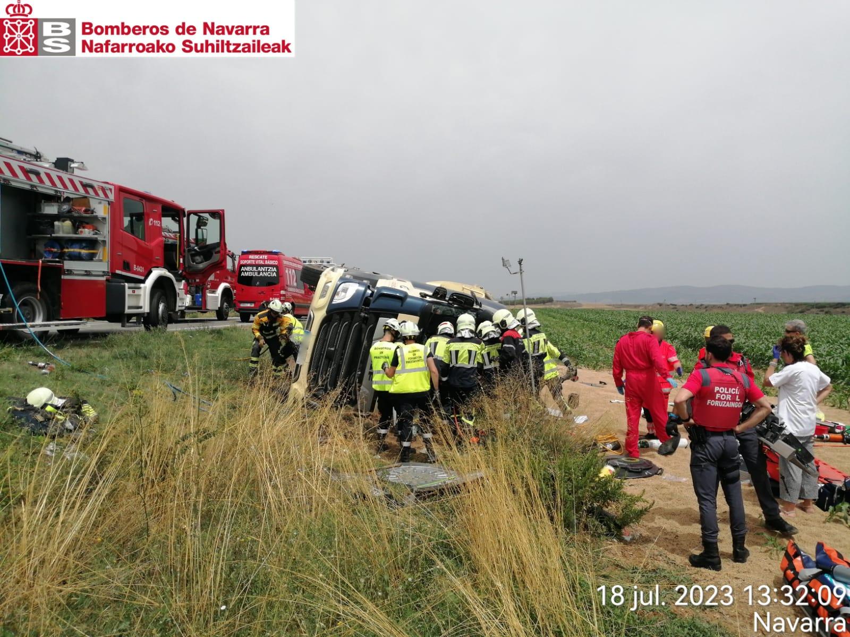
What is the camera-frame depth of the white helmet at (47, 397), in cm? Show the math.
Edges: (25, 400), (65, 399)
Actual size parallel to the image plane ≈ 39.6 cm
Size in pixels = √((65 - 25)² + (400 - 399)²) = 40 px
Focal length ≈ 540 px
Distance from the camera = focal length · actual size / size in pixels = 540 · 39.6 / 40 = 534.6 cm
